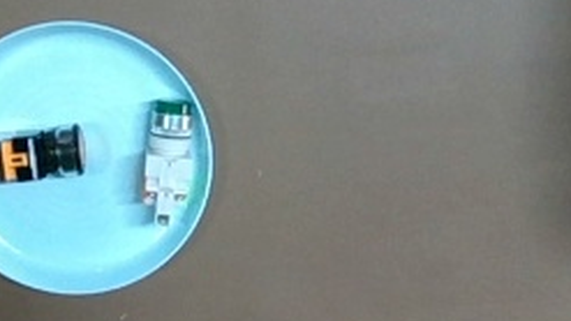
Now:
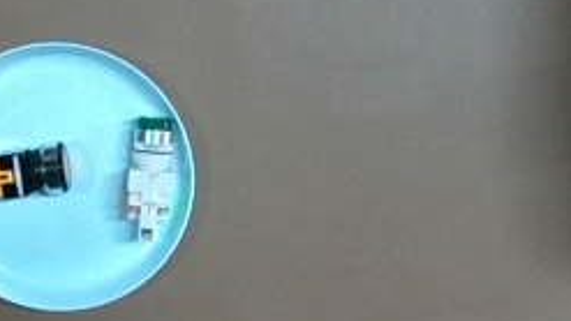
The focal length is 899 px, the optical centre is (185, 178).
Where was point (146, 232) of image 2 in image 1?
[163, 217]
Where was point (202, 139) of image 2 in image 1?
[221, 124]
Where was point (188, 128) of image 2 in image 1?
[207, 112]
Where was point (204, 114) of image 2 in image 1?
[224, 98]
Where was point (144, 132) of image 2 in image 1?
[162, 116]
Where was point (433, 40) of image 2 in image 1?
[460, 26]
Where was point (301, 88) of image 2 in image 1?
[323, 73]
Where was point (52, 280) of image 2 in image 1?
[65, 263]
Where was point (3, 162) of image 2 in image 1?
[17, 145]
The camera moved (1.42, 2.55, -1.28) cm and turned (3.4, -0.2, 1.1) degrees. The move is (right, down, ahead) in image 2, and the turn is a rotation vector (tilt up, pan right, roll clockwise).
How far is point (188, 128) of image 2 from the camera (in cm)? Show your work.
Match in image 1: (207, 112)
Lens distortion: small
With the camera's turn undone = (207, 112) rotated by (-3.4, 0.2, -1.1) degrees = (209, 165)
Disparity in y = 165 - 128 = 37 px
Pixels from centre = 165 - 178 = -13 px
Depth = (focal length * move down - pixels from centre * move ahead) / disparity = (899 * 2.55 - (-13) * (-1.28)) / 37 = (2292.45 - 16.64) / 37 = 2275.81 / 37 = 61.5 cm
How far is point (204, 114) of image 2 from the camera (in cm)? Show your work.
Match in image 1: (224, 98)
Lens distortion: small
With the camera's turn undone = (224, 98) rotated by (-3.4, 0.2, -1.1) degrees = (226, 151)
Disparity in y = 151 - 114 = 37 px
Pixels from centre = 151 - 178 = -27 px
Depth = (focal length * move down - pixels from centre * move ahead) / disparity = (899 * 2.55 - (-27) * (-1.28)) / 37 = (2292.45 - 34.56) / 37 = 2257.89 / 37 = 61.0 cm
